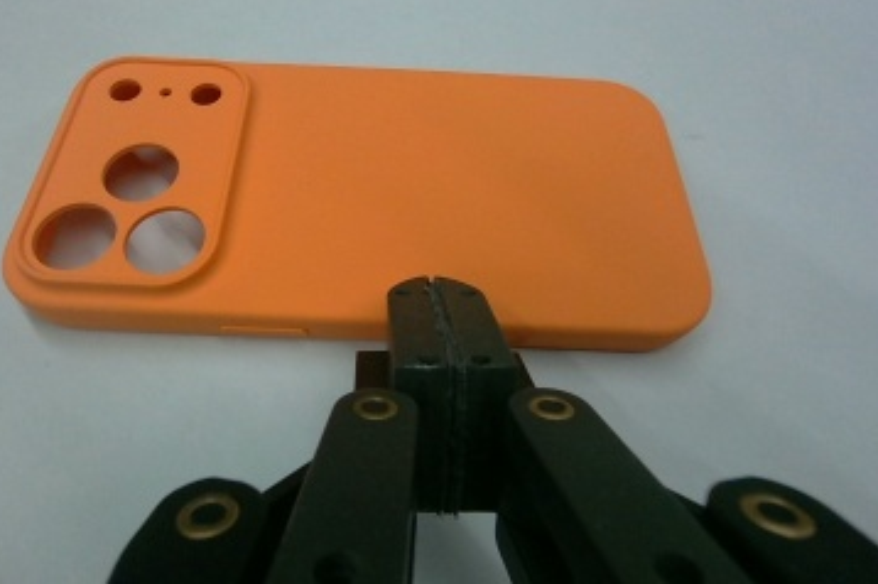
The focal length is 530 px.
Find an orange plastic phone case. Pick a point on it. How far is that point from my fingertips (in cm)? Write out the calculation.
Where the fingertips would meet: pixel (425, 330), depth ~ 11.2 cm
Orange plastic phone case: pixel (354, 180), depth ~ 11.7 cm
Ahead = object depth - fingertip depth = 11.7 - 11.2 = 0.5 cm
Right of the fingertips ~ -1.5 cm
Down from the fingertips ~ -3.2 cm
Straight-line distance = sqrt(ahead**2 + right**2 + down**2) = sqrt(0.5**2 + (-1.5)**2 + (-3.2)**2) = 3.6 cm
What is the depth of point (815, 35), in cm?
17.8
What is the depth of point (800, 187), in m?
0.147
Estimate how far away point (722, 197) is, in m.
0.145
